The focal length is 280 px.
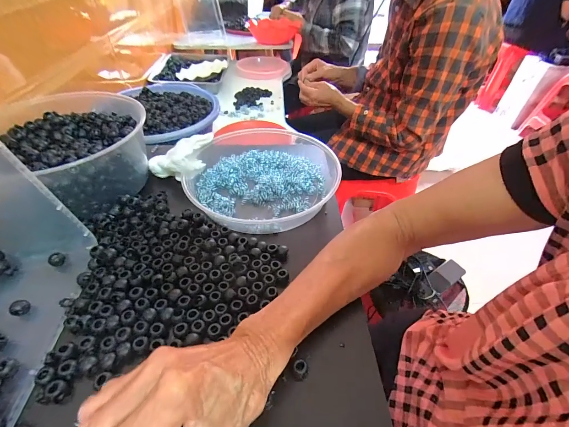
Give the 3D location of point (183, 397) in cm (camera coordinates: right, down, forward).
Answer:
(-5.7, 10.4, 16.0)

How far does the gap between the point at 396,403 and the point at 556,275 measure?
0.229 meters

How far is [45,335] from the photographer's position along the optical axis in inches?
11.76

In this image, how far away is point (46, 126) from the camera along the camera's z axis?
42.4cm

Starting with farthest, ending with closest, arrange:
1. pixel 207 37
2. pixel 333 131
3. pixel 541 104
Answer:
pixel 541 104
pixel 207 37
pixel 333 131

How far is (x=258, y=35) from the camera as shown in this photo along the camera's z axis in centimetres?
119.2

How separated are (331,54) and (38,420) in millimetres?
1551

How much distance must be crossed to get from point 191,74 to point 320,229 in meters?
0.979

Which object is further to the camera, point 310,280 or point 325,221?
point 325,221

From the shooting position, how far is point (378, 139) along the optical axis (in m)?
0.821

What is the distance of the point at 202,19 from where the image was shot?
1.592m

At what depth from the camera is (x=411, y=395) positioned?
1.074 feet

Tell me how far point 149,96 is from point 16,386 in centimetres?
65.0

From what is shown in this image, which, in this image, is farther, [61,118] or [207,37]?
[207,37]

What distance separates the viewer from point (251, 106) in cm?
91.2

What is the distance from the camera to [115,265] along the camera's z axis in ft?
1.071

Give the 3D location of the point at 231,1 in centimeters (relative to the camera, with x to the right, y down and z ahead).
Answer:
(-30.6, -122.7, 164.8)

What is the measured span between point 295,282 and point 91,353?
196mm

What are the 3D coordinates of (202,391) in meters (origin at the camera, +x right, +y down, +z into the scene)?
(-0.048, 0.106, 0.169)

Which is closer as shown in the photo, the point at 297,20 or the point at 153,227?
the point at 153,227

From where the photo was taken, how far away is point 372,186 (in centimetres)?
98.4

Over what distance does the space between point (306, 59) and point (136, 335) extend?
1474mm

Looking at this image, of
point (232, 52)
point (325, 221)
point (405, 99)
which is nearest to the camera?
point (325, 221)
